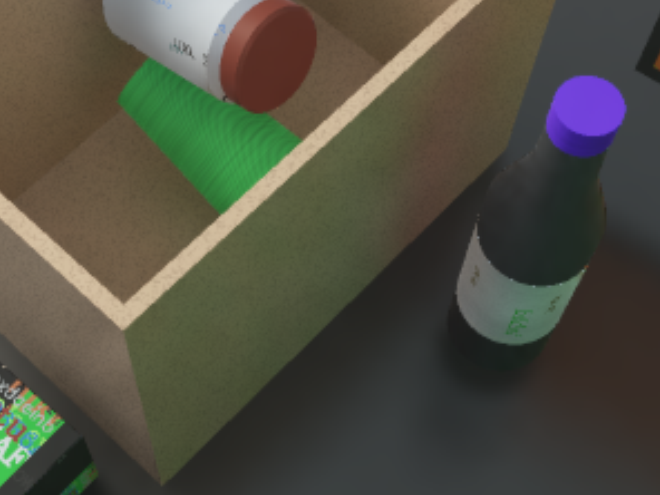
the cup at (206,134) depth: 714 millimeters.
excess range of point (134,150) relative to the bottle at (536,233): 187 millimeters.
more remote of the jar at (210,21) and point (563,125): The jar at (210,21).
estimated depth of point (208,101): 717 millimeters.
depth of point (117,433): 696 millimeters.
